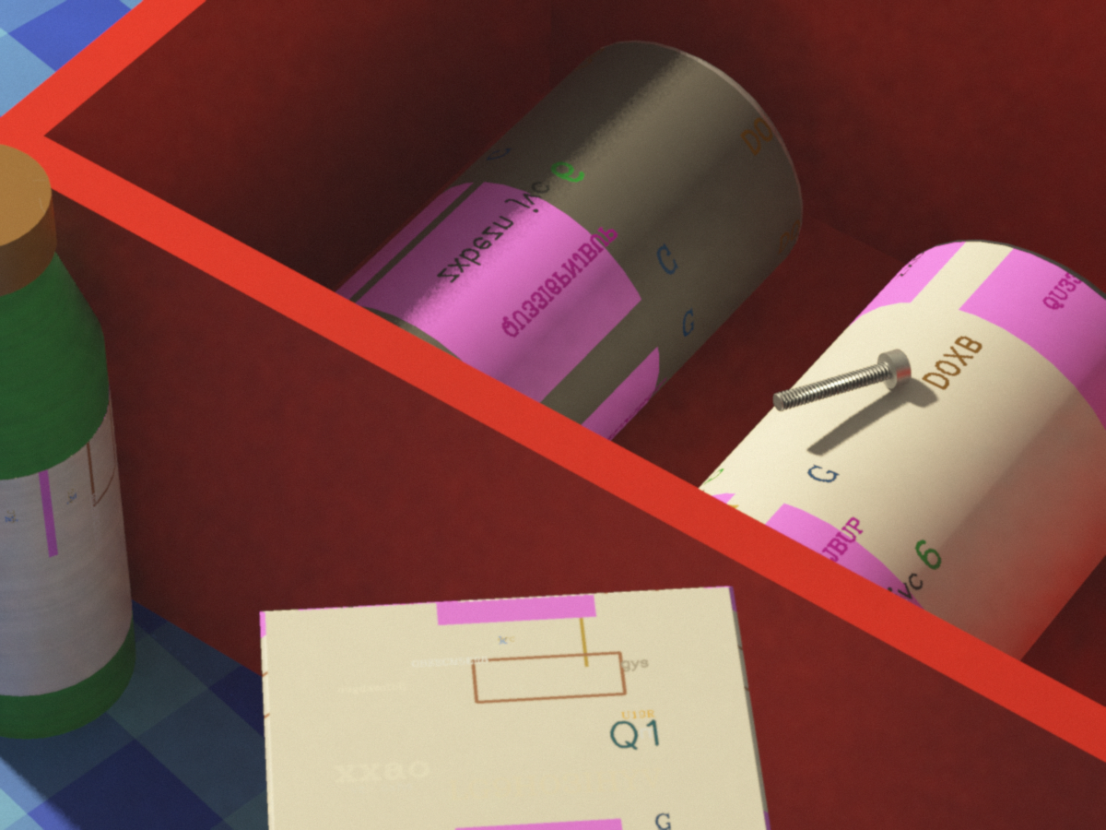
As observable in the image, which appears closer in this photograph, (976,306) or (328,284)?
(976,306)

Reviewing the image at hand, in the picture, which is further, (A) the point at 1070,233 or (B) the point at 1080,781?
(A) the point at 1070,233

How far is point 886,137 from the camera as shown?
858mm

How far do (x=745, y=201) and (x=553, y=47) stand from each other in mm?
108

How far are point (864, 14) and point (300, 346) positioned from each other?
19.4 centimetres

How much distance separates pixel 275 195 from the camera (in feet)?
2.71

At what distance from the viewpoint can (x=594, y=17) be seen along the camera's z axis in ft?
2.94

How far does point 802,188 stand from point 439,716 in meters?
0.37

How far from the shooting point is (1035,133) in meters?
0.83

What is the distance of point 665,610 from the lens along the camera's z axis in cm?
55.8

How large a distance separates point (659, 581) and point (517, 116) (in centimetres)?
25.7

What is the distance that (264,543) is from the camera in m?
0.76

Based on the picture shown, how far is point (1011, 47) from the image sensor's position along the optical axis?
0.81 m

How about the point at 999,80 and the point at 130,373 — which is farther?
the point at 999,80

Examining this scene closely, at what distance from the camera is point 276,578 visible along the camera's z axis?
766mm

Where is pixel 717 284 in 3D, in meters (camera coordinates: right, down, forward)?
(0.037, -0.029, 0.820)

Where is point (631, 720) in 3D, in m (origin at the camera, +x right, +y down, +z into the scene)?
(0.012, 0.045, 0.543)
